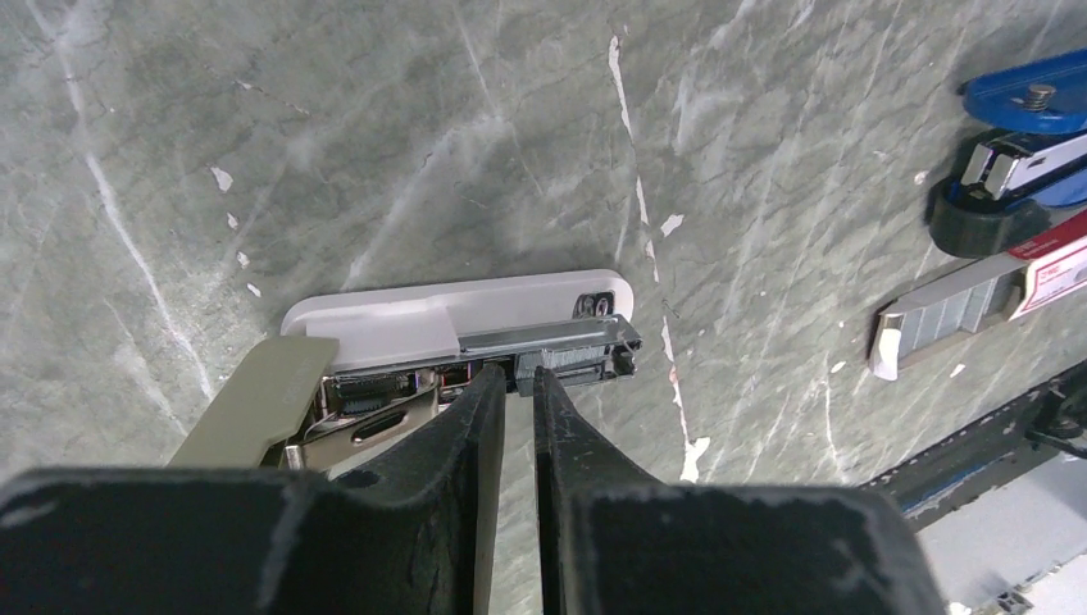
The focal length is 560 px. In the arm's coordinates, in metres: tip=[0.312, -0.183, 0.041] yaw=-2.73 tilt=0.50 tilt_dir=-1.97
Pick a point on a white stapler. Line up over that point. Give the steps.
White stapler: pixel (449, 308)
Spot straight below the gripper: (505, 350)
Offset right in the image ≈ -0.014 m
Offset up in the image ≈ 0.011 m
Image right, in the arm's axes = (cos(yaw), sin(yaw)) = (cos(-2.73), sin(-2.73)) = (-0.916, -0.400)
Image up, in the arm's axes = (-sin(yaw), cos(yaw)) = (0.400, -0.916)
Move = offset right × image right + offset up × image up = -0.014 × (-0.916, -0.400) + 0.011 × (0.400, -0.916) = (0.017, -0.004) m
New position = tip + move = (0.312, -0.183) + (0.017, -0.004) = (0.329, -0.187) m
Length of the move = √(0.017² + (-0.004)²) = 0.017 m
Lined up to begin with (within 0.02 m)? 0.017 < 0.02, so yes
